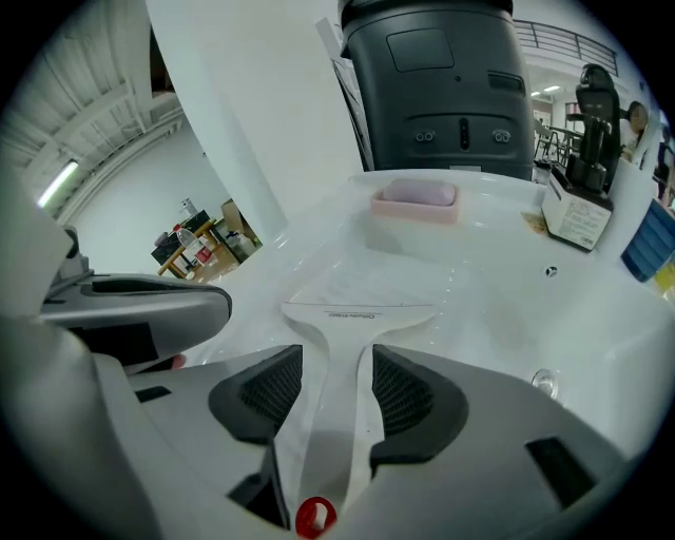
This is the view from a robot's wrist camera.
<question>From this vantage point, how far off is the spot at column 234, row 294, in centimeters?</question>
<answer>It's roughly 17.2 cm from the lens.</answer>
<question>Let me know whether the spot at column 305, row 308 is farther from the camera than 24 cm.</question>
<answer>no</answer>
<question>Find which of the spot at column 349, row 203 and the spot at column 468, row 229 lies farther from the camera.</question>
<answer>The spot at column 349, row 203 is the farther one.</answer>
<question>The spot at column 220, row 141 and the spot at column 234, row 294: distance, in centimeters?</question>
<answer>About 24.6 cm.</answer>
<question>Can you tell how far the spot at column 220, row 141 is from the camera, in centimeters?</question>
<answer>Close to 18.3 cm.</answer>
<question>what is distance of the spot at column 277, row 153 to the camera
Answer in centimeters.</question>
<answer>19.0 cm from the camera.</answer>
